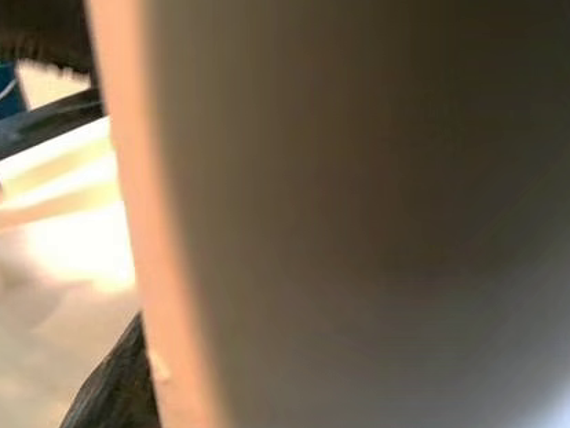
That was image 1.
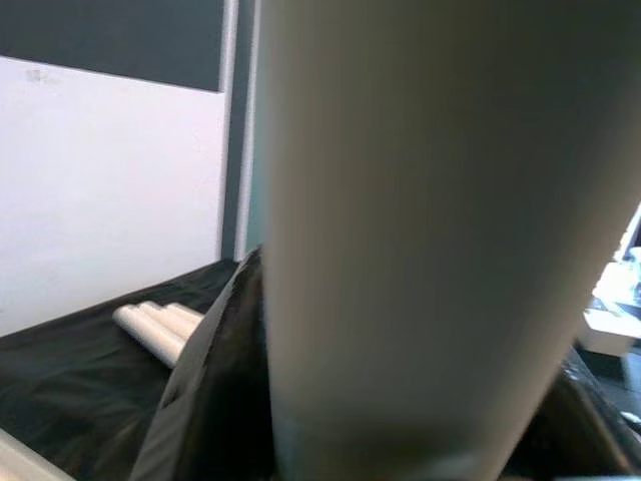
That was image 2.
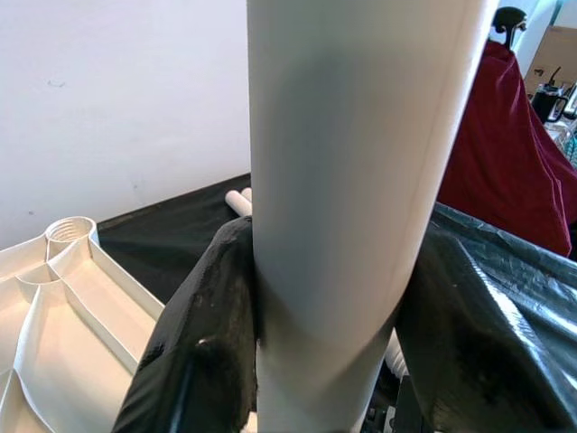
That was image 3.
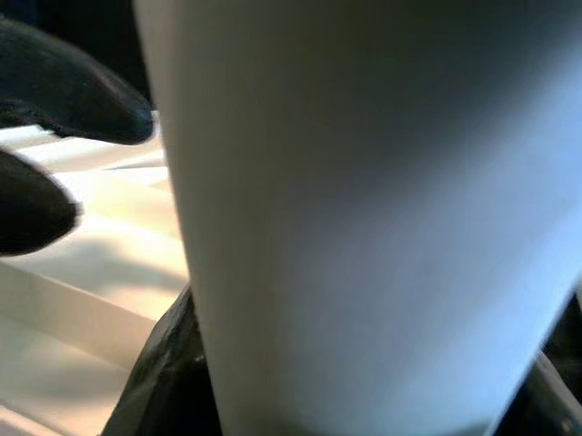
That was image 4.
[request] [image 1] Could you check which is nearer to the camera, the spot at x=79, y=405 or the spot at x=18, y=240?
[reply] the spot at x=79, y=405
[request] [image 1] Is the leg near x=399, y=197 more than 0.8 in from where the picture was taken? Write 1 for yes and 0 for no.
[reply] 1
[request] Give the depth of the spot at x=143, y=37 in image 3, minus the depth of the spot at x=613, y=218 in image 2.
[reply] 19.8 in
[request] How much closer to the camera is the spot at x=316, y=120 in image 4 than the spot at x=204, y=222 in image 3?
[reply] 21.0 in
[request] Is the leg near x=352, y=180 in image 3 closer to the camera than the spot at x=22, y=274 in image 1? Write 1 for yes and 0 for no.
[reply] 1
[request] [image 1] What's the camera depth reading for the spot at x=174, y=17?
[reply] 1.9 in
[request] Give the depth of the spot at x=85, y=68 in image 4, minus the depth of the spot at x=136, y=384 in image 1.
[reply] 2.1 in
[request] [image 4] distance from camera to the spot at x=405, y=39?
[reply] 1.7 in
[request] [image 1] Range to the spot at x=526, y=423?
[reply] 2.4 in
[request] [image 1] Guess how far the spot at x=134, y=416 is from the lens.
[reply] 2.4 in
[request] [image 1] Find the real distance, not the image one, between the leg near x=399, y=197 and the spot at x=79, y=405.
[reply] 1.9 in
